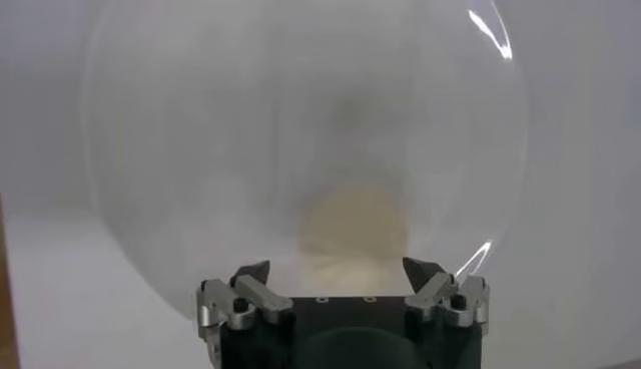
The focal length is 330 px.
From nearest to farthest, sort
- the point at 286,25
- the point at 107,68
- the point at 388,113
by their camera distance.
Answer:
the point at 107,68 < the point at 286,25 < the point at 388,113

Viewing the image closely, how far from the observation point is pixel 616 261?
0.337m

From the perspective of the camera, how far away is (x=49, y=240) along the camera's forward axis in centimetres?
21.0

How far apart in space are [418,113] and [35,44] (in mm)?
258

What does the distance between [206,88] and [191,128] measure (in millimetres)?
29

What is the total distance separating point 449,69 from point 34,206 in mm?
306

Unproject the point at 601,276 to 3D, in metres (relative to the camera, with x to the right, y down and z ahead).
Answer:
(0.285, 0.087, 0.334)

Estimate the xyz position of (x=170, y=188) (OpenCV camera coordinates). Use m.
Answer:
(-0.103, -0.002, 0.222)

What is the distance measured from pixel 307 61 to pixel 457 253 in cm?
19.8

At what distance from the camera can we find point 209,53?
0.714ft

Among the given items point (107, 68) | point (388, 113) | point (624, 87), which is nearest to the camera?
point (107, 68)

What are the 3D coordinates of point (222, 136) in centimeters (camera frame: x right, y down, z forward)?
(-6.9, -3.7, 22.7)

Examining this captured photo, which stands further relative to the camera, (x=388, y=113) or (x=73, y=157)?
(x=388, y=113)

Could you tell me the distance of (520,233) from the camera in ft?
0.987

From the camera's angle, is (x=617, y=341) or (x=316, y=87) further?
(x=617, y=341)

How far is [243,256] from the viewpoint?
239mm

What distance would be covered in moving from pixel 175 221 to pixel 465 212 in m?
0.228

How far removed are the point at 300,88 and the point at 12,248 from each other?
8.37 inches

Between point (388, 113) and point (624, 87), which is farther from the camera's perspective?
point (624, 87)

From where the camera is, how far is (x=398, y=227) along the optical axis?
26.6 centimetres

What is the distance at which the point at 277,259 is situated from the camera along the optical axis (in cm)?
24.5

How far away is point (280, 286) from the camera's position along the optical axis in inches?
9.75

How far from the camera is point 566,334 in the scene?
329 mm
